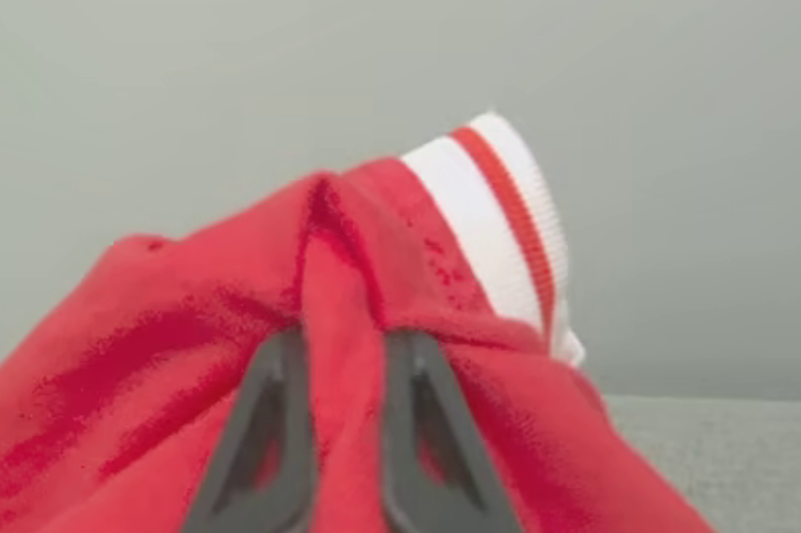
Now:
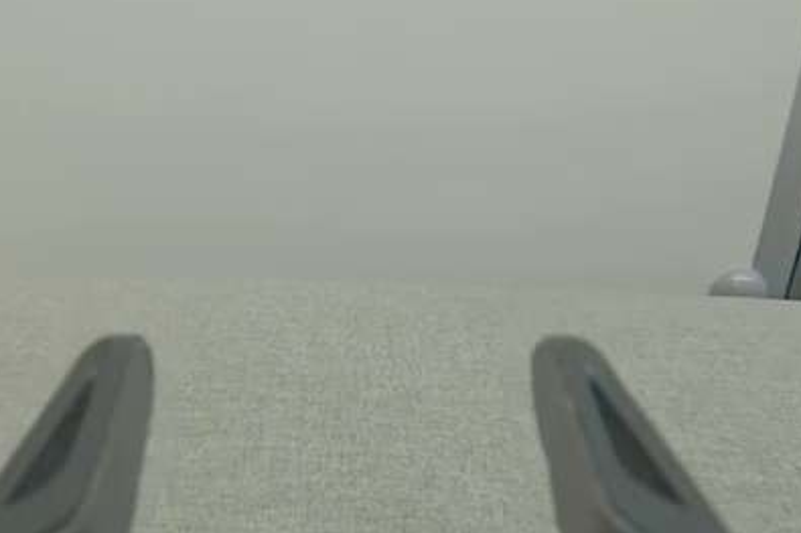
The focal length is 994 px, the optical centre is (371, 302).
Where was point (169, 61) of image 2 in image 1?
[523, 34]
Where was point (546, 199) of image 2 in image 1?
out of view
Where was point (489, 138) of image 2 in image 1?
out of view
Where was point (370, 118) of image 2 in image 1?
[789, 89]
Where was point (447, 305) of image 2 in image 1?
out of view
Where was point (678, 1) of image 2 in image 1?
out of view
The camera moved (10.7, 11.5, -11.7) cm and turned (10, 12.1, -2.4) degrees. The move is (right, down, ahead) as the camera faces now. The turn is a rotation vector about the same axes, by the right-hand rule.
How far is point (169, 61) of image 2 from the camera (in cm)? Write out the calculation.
In image 1: (523, 34)
Lens distortion: small
Without the rotation = (523, 34) rotated by (-10, -12.1, 2.4) degrees = (317, 218)
Disparity in y = 218 - 61 = 157 px
Pixels from centre = 218 - 302 = -84 px
Depth = (focal length * move down - pixels from centre * move ahead) / disparity = (994 * 11.5 - (-84) * (-11.7)) / 157 = (11431 - 982.8) / 157 = 10448.2 / 157 = 66.5 cm
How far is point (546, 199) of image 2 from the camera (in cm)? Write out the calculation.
In image 1: out of view, so can't triangulate
Depth ≈ 69.4 cm
